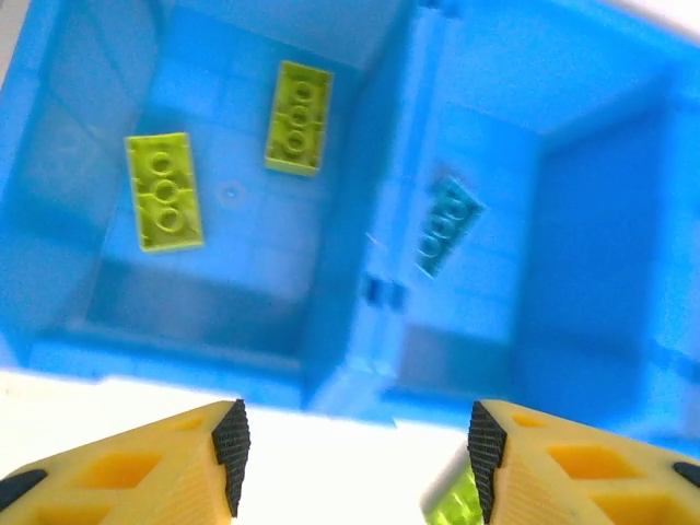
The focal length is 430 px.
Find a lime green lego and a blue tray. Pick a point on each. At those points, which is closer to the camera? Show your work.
Lime green lego: pixel (164, 188), depth ≈ 24.0 cm
Blue tray: pixel (555, 106), depth ≈ 30.1 cm
Depths: 24.0 < 30.1
Closer: lime green lego
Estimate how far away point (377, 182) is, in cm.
18.9
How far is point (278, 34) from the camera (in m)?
0.277
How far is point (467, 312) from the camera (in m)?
0.308
